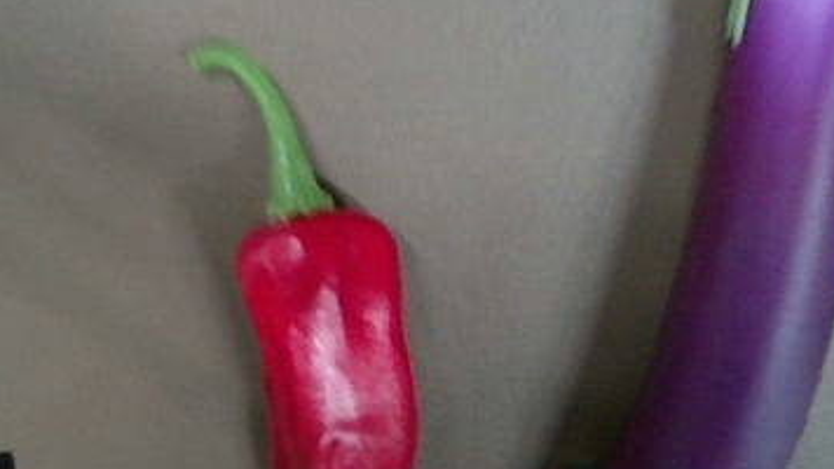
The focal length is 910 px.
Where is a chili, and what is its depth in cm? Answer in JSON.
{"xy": [333, 420], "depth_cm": 22.6}
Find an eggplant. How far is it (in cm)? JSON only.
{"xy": [769, 277], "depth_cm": 22.2}
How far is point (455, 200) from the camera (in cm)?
24.7
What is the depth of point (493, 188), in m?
0.247
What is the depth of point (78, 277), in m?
0.253
